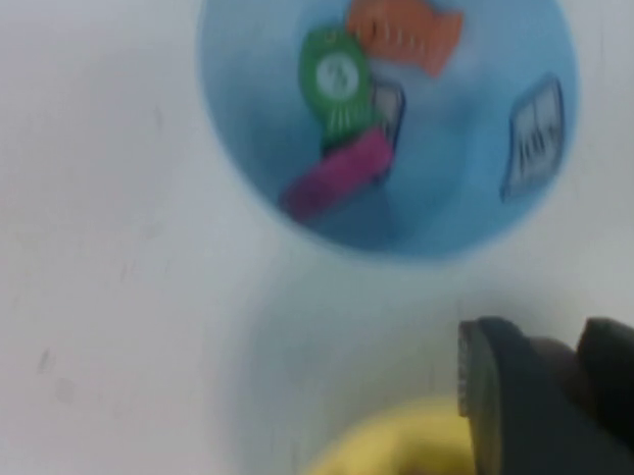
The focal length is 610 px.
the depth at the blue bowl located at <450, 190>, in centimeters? 24.5
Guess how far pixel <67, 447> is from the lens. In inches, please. 8.2
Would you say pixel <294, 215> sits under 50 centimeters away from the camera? Yep
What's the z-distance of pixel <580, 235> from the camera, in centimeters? 25.5
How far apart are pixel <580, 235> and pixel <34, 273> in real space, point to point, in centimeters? 21.1
